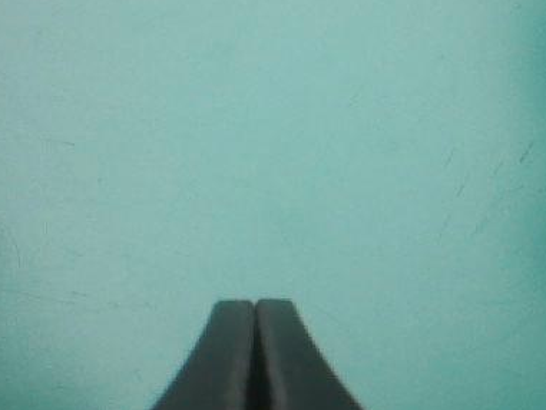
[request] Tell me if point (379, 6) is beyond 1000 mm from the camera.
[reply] no
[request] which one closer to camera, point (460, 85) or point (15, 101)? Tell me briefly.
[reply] point (15, 101)
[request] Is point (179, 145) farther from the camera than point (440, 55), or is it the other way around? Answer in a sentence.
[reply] That would be point (440, 55).
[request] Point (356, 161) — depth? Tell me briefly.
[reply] Roughly 400 mm.
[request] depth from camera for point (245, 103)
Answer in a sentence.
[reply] It's roughly 389 mm from the lens.
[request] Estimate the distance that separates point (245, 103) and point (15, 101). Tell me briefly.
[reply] Close to 121 mm.
